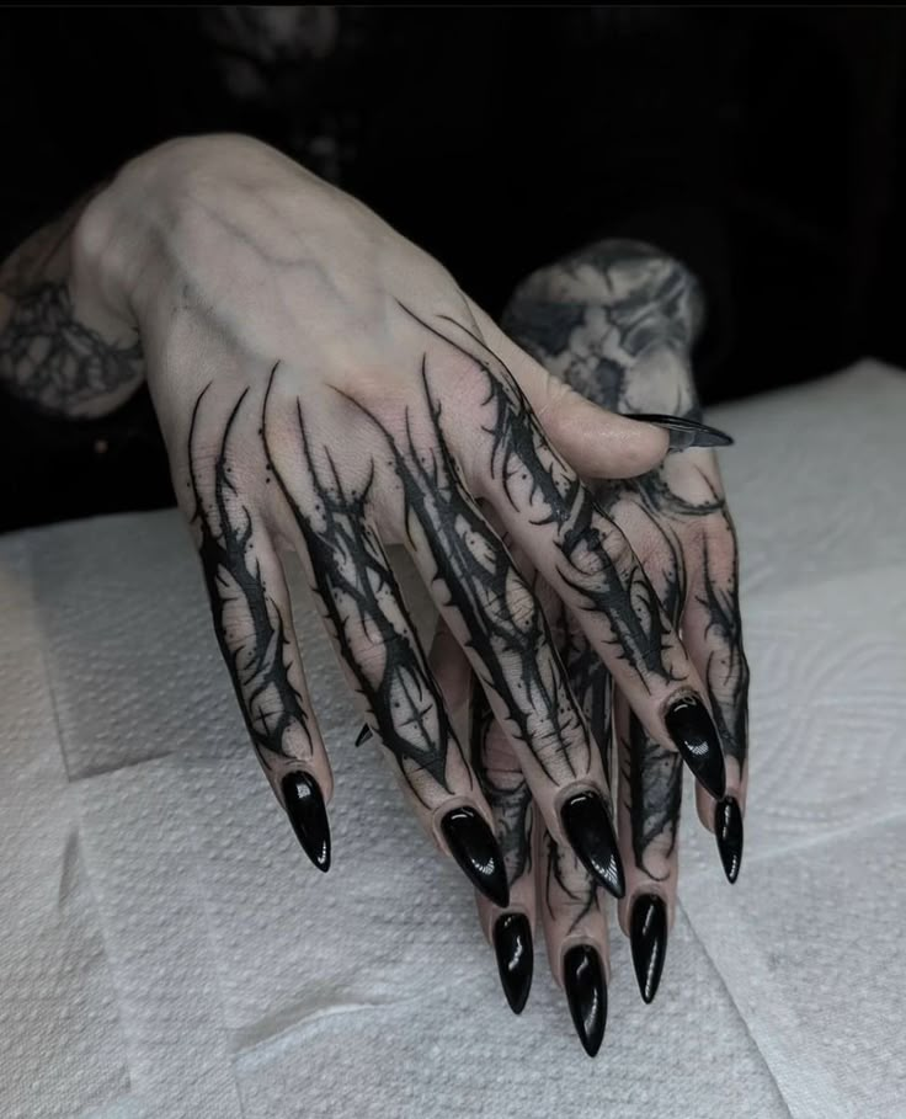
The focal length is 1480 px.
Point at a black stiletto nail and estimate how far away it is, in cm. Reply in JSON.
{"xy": [593, 840], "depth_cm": 32.2}
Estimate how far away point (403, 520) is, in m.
0.330
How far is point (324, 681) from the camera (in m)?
0.398
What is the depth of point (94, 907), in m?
0.350
